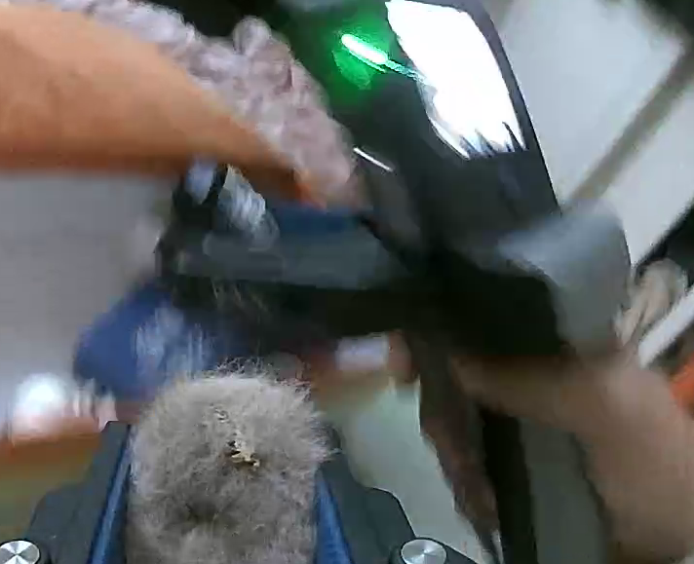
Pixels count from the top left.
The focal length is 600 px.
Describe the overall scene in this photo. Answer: A fuzzy greyish object sits between dark gripper jaws with blue inner edges at the bottom of the view. Behind it, a person's bare arms and a large dark device with a green light and a bright panel are blurred by motion. A blue shape and pale surfaces fill out the rest of the background.
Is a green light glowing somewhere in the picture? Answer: Yes, near the top.
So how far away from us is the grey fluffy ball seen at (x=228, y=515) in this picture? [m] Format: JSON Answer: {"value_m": 0.10}
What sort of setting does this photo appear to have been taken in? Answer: It appears to be an indoor space with pale surfaces, though motion blur hides most of the details.
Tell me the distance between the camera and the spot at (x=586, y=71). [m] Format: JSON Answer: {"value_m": 1.05}
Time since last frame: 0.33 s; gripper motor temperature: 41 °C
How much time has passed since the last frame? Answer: 0.33 s
